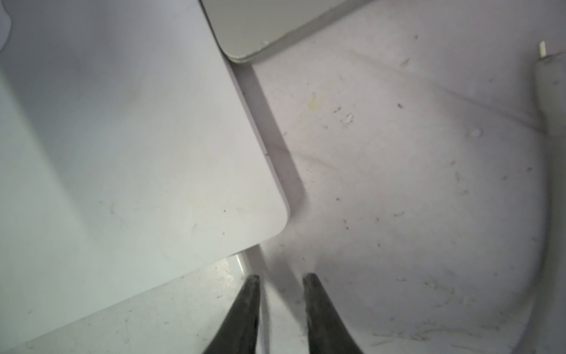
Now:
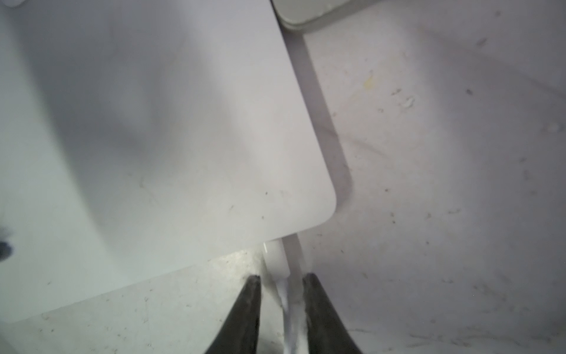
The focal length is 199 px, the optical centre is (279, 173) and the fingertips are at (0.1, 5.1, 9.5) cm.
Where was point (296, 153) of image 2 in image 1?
[249, 172]
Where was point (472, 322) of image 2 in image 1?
[427, 317]
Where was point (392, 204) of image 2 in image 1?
[344, 212]
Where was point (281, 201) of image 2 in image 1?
[238, 216]
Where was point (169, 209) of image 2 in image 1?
[139, 232]
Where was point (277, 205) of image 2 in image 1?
[235, 220]
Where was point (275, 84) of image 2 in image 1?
[226, 112]
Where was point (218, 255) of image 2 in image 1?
[188, 271]
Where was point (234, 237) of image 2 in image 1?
[201, 253]
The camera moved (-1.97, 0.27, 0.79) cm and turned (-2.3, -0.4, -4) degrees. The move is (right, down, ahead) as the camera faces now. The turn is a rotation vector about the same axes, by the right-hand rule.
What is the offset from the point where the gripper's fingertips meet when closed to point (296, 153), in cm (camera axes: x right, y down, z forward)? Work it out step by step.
Same point in image 1: (249, 172)
Lens distortion: small
With the camera's turn undone = (249, 172) rotated by (2.3, 0.4, 4) degrees = (251, 162)
Shift in x = 251 - 296 = -45 px
Pixels from centre = 251 - 279 = -28 px
Depth = (focal length × move right - pixels from centre × move ahead) / shift = (199 × (-1.97) - (-28) × 0.79) / (-45) = (-392.03 - (-22.12)) / (-45) = -369.91 / (-45) = 8.2 cm
Right of the camera = (x - centre x) × depth / focal length = (296 - 279) × 8.2 / 199 = 0.7 cm
Down from the camera = (y - centre y) × depth / focal length = (153 - 173) × 8.2 / 199 = -0.8 cm
From the fingertips = (right, down, depth) - fingertips = (0.7, -0.8, 8.2) - (0.1, 5.1, 9.5) = (0.6, -5.9, -1.3) cm
Between the fingers? no
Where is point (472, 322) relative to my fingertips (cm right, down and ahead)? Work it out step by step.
Same point in image 1: (427, 317)
Lens distortion: small
With the camera's turn undone = (427, 317) rotated by (2.3, 0.4, 4) degrees = (415, 315)
Shift in x = 415 - 472 = -57 px
Pixels from centre = 415 - 279 = 136 px
Depth = (focal length × move right - pixels from centre × move ahead) / shift = (199 × (-1.97) - 136 × 0.79) / (-57) = (-392.03 - 107.44) / (-57) = -499.47 / (-57) = 8.8 cm
Right of the camera ≈ 8.5 cm
Down from the camera ≈ 6.2 cm
From the fingertips = (right, down, depth) - fingertips = (8.5, 6.2, 8.8) - (0.1, 5.1, 9.5) = (8.4, 1.1, -0.7) cm
Between the fingers? no
